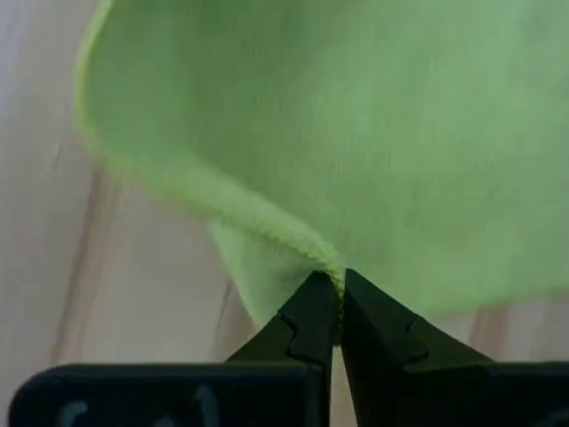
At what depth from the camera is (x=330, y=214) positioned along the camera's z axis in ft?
0.546

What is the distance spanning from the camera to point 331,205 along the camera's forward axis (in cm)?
16.6

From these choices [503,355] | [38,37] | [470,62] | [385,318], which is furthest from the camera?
[503,355]

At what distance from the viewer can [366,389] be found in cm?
7.3

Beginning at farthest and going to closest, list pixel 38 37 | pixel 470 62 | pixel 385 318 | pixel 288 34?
pixel 470 62 > pixel 288 34 > pixel 38 37 > pixel 385 318

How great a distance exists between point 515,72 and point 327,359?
0.191 meters

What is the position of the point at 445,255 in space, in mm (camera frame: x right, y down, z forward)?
(79, 21, 186)

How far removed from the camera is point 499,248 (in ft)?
0.637

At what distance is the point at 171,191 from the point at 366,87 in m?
0.093

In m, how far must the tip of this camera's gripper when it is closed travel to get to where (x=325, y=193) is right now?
0.063

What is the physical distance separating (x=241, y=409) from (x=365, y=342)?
42 millimetres

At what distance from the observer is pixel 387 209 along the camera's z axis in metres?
0.175

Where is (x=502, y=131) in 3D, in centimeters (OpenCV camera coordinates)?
(11.0, -4.2, 18.9)

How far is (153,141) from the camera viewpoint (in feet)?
0.467

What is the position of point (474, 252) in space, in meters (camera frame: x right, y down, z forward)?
(0.097, 0.020, 0.190)

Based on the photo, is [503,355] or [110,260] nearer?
[110,260]

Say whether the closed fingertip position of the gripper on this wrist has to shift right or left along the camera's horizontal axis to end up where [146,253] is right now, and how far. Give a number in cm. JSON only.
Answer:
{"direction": "left", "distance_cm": 6.6}

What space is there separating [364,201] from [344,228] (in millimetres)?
15

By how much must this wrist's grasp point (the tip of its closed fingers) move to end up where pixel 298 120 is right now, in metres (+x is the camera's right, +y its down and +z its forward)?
(-0.009, -0.058, 0.049)

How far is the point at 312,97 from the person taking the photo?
15.9cm

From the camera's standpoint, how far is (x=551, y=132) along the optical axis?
0.647 feet

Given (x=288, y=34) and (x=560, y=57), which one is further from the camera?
(x=560, y=57)

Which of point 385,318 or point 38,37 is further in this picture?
point 38,37

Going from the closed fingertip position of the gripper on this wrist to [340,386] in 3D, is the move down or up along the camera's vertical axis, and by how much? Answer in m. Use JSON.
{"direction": "down", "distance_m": 0.059}

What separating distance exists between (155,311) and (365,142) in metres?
0.111

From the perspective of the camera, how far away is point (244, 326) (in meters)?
0.159
